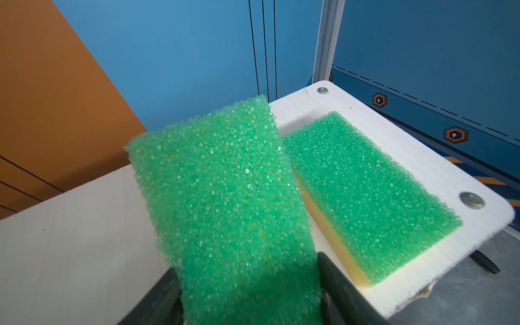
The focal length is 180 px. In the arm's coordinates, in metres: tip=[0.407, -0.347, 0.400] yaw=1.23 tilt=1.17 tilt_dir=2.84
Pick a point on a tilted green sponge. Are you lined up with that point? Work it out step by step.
Tilted green sponge: pixel (225, 197)
Spot straight below the gripper: (252, 264)
Gap right in the image ≈ -0.009 m
Gap up in the image ≈ 0.019 m
Image right, in the arm's axes = (cos(yaw), sin(yaw)) = (cos(1.23), sin(1.23)) = (0.334, 0.942)
Image up, in the arm's axes = (-sin(yaw), cos(yaw)) = (-0.942, 0.334)
Move = gap right × image right + gap up × image up = -0.009 × (0.334, 0.942) + 0.019 × (-0.942, 0.334) = (-0.021, -0.002) m
Goal = tip + move = (0.407, -0.347) + (-0.021, -0.002) = (0.386, -0.349) m
Length of the move = √((-0.021)² + (-0.002)²) = 0.021 m
Lined up (within 0.02 m)? 0.021 ≥ 0.02, so no
